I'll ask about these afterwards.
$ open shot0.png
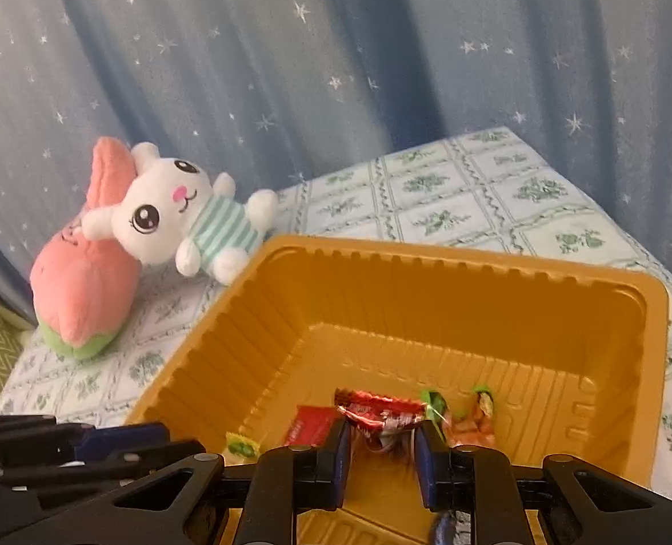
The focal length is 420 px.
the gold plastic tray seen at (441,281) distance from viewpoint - 24 cm
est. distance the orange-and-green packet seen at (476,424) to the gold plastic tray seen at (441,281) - 9 cm
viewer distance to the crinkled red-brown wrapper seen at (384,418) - 22 cm
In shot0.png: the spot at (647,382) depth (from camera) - 14 cm
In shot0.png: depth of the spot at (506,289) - 22 cm
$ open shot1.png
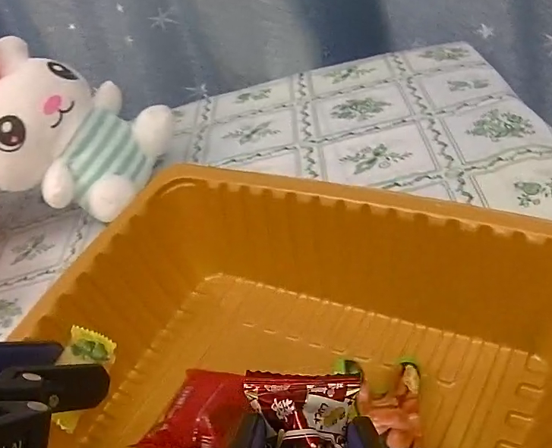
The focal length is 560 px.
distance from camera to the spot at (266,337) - 31 cm
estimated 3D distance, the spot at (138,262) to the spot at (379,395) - 16 cm
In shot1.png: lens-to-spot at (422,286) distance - 27 cm
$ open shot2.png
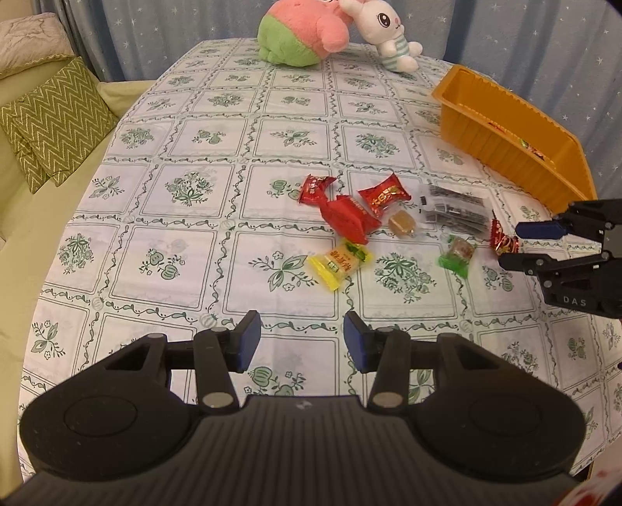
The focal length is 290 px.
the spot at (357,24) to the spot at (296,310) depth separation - 19 cm
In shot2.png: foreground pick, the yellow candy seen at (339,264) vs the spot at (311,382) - the spot at (311,382)
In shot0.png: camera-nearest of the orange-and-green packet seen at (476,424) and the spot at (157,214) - the orange-and-green packet seen at (476,424)
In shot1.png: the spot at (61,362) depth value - 23 cm
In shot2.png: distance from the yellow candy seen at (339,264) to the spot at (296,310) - 5 cm
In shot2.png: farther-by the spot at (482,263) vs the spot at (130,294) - 4 cm
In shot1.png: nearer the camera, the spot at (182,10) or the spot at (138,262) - the spot at (138,262)
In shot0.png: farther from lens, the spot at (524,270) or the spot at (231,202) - the spot at (231,202)
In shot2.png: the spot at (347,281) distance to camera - 22 cm
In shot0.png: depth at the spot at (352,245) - 28 cm
